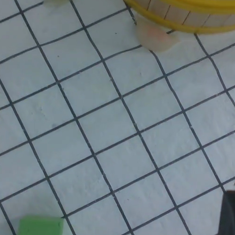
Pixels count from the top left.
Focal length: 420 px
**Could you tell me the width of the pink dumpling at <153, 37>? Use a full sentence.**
Edge to edge, the pink dumpling at <153, 37> spans 2.5cm.

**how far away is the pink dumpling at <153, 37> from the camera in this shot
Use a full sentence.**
The camera sees the pink dumpling at <153, 37> at a depth of 41.4cm.

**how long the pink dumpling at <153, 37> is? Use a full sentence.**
At its longest, the pink dumpling at <153, 37> measures roughly 4.1cm.

